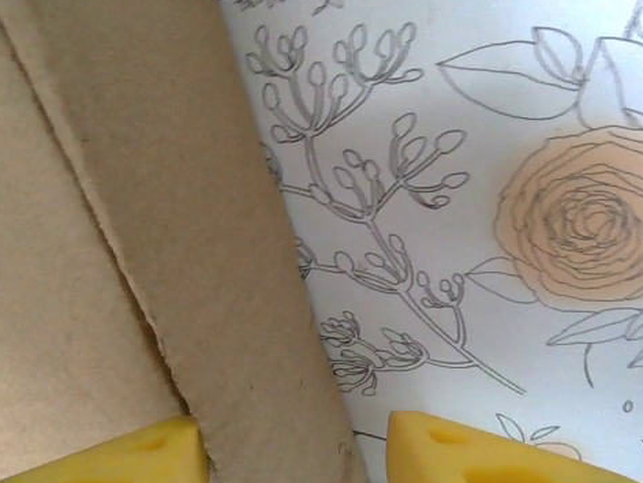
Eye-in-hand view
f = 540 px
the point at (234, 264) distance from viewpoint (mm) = 97
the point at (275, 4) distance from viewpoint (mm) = 107
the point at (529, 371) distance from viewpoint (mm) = 129
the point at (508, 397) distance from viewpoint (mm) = 133
